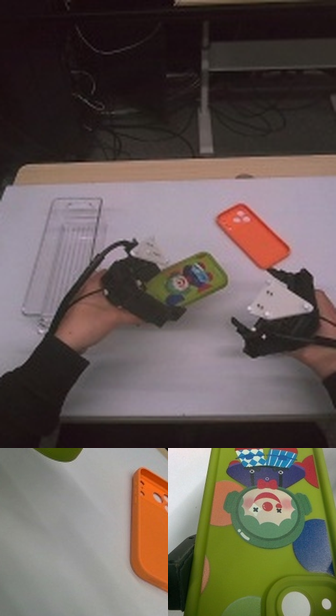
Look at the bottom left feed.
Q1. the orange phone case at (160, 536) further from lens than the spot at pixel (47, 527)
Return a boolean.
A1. true

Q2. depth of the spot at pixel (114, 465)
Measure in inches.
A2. 11.3 inches

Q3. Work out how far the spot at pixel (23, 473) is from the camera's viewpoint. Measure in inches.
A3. 7.7 inches

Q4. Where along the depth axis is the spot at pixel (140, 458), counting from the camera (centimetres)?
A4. 33.3 centimetres

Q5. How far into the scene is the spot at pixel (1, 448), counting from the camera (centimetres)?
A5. 19.7 centimetres

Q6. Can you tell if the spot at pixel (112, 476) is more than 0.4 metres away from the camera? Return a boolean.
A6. false

